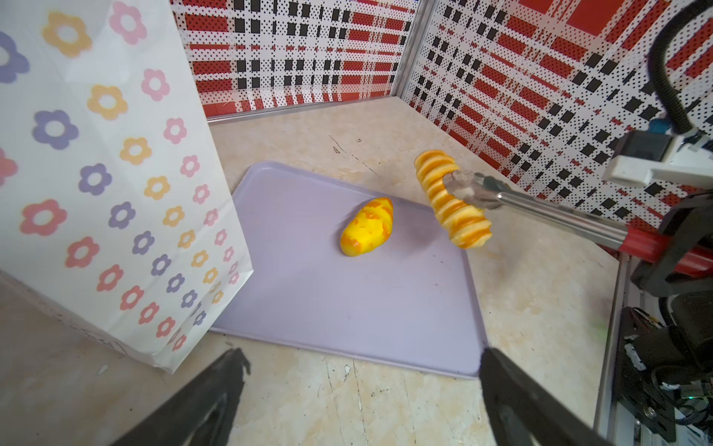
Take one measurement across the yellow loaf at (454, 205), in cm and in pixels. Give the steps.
True size ≈ 14.4 cm
Opposite edges: (423, 152), (479, 246)
Apparent size = √((479 − 423)² + (246 − 152)²) = 109 px
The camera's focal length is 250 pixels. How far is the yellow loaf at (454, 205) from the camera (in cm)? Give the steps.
Depth = focal length × true size ÷ apparent size = 250 × 14.4 ÷ 109 = 33.0 cm
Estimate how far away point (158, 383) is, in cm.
22.7
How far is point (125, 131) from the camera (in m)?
0.119
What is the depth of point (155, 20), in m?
0.116
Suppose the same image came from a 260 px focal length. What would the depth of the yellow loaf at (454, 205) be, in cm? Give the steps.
Depth = focal length × true size ÷ apparent size = 260 × 14.4 ÷ 109 = 34.3 cm
